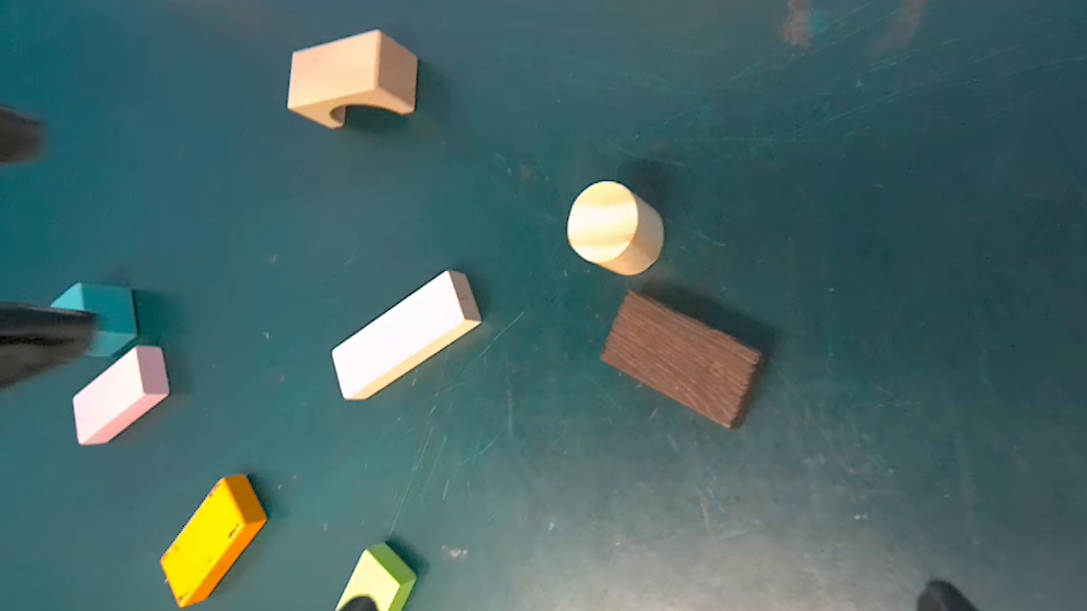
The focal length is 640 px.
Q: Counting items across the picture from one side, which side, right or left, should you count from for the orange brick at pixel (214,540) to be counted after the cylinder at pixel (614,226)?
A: right
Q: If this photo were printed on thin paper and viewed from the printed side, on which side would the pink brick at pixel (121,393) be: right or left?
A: left
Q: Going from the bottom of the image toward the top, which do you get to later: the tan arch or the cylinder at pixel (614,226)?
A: the tan arch
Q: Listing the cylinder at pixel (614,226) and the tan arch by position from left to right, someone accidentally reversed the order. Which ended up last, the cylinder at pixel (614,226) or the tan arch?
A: the tan arch
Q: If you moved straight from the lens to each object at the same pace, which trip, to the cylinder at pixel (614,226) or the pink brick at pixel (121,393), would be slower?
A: the pink brick
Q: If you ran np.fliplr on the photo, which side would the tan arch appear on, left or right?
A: right
